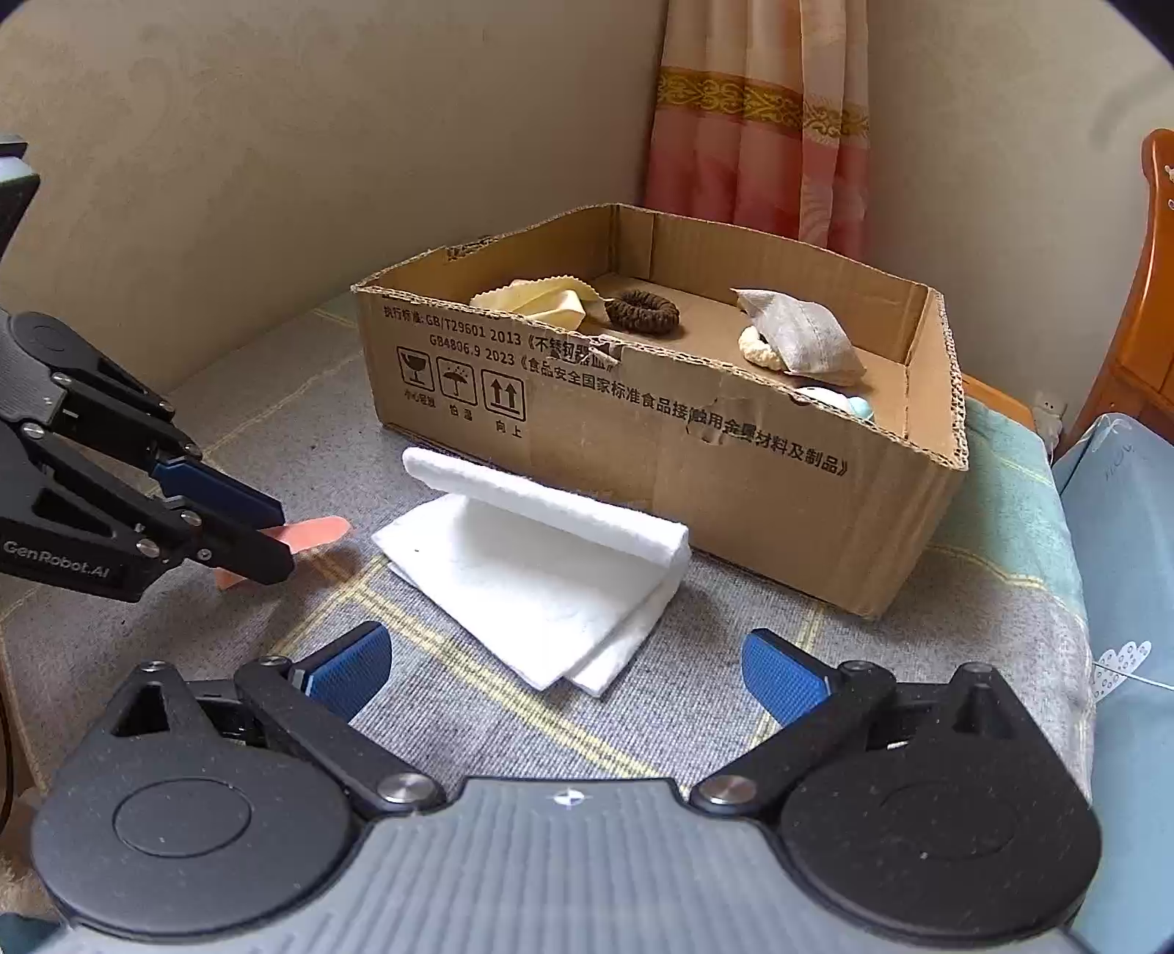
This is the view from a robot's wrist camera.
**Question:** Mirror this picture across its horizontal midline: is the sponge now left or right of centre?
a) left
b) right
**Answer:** a

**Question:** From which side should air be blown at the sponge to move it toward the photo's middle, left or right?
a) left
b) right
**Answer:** a

